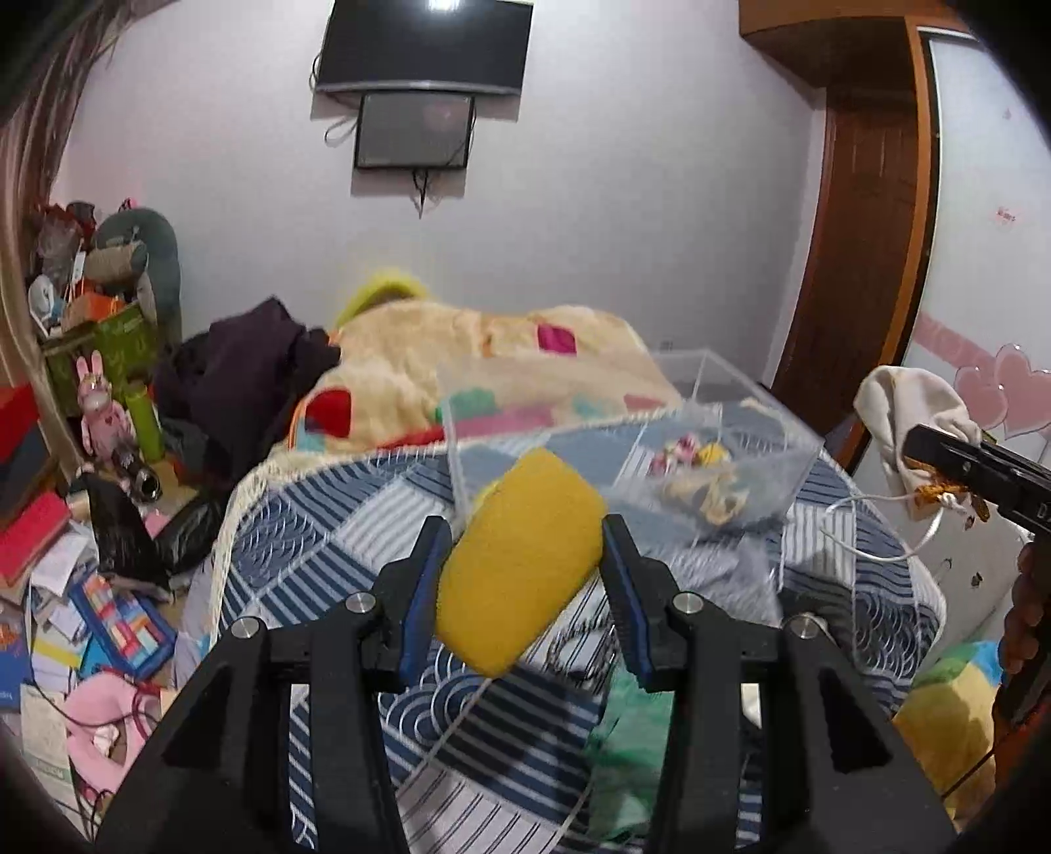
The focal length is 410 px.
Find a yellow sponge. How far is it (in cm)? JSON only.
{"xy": [519, 565], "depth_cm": 9.9}
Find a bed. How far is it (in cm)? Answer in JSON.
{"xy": [316, 526], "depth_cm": 26.1}
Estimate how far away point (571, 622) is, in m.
0.213
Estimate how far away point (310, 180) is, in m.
1.096
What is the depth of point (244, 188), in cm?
101.3
